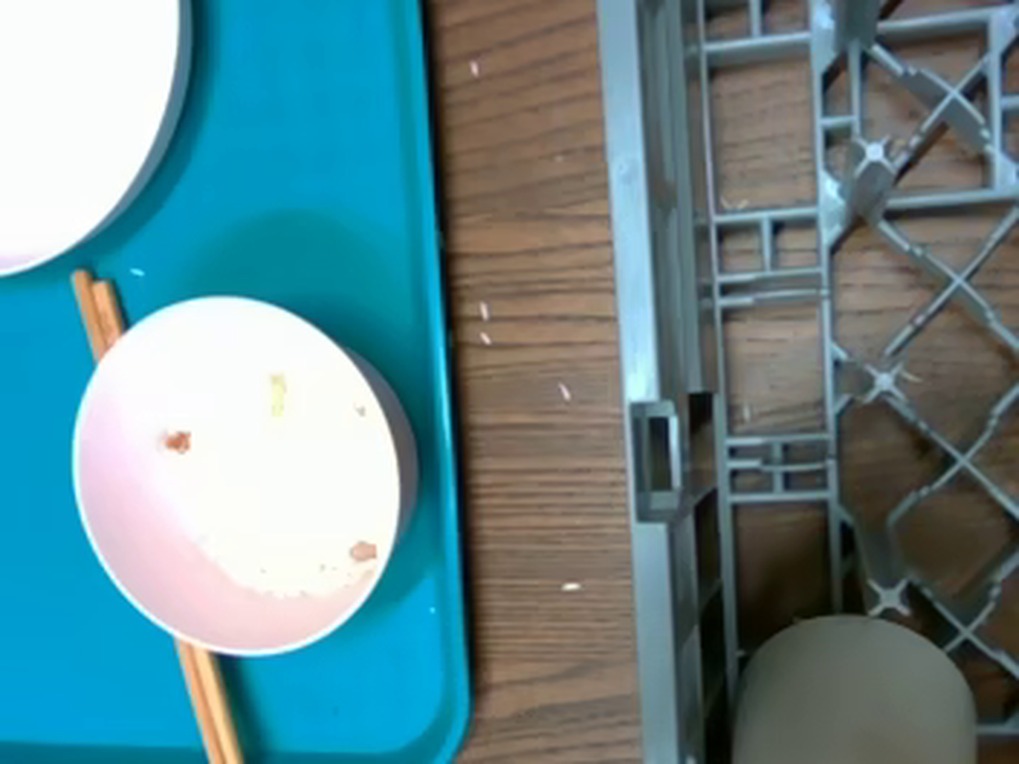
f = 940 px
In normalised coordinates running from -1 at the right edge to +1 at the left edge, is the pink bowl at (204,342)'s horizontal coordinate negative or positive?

positive

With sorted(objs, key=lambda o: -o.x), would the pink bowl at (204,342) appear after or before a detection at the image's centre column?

after

